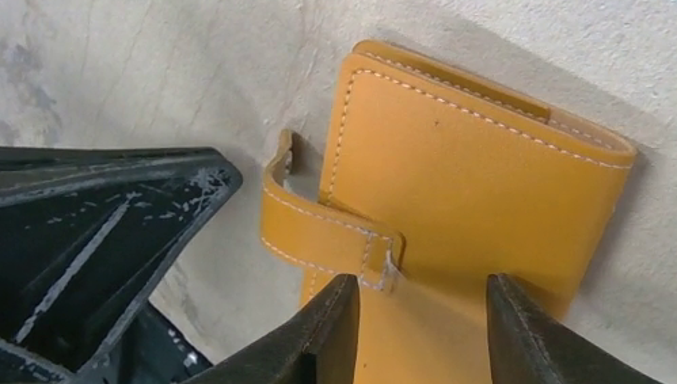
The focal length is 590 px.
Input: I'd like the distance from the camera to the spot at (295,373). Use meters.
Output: 0.085m
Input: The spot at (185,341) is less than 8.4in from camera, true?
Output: no
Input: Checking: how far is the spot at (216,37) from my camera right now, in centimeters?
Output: 21.5cm
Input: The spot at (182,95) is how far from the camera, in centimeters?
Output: 23.9cm
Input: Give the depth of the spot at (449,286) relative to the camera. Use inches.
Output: 6.0in
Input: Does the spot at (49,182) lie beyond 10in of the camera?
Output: no
